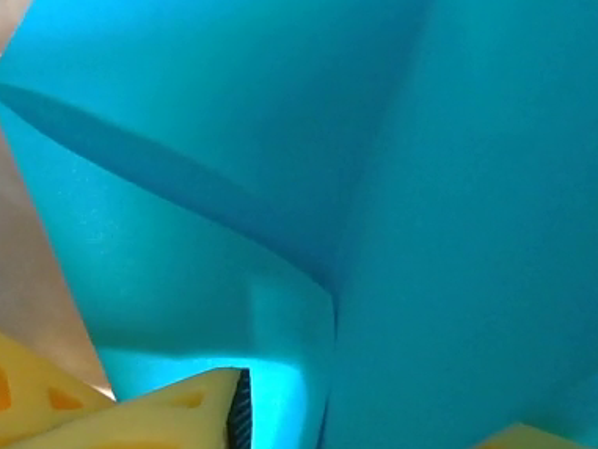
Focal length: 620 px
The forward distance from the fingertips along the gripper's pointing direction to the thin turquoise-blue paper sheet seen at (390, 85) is 0.013 metres.
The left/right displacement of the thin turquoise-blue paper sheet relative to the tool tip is 0.014 metres to the right.
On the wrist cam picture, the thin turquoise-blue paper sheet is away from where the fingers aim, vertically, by 0.045 metres up.
